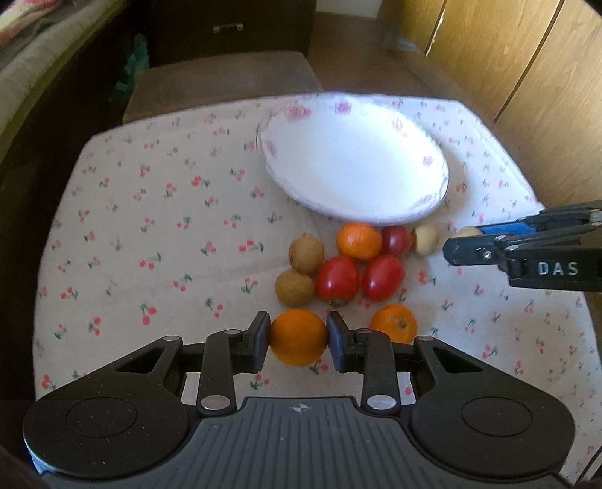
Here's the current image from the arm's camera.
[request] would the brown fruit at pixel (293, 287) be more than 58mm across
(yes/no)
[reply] No
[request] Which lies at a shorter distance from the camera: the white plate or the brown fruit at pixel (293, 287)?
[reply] The brown fruit
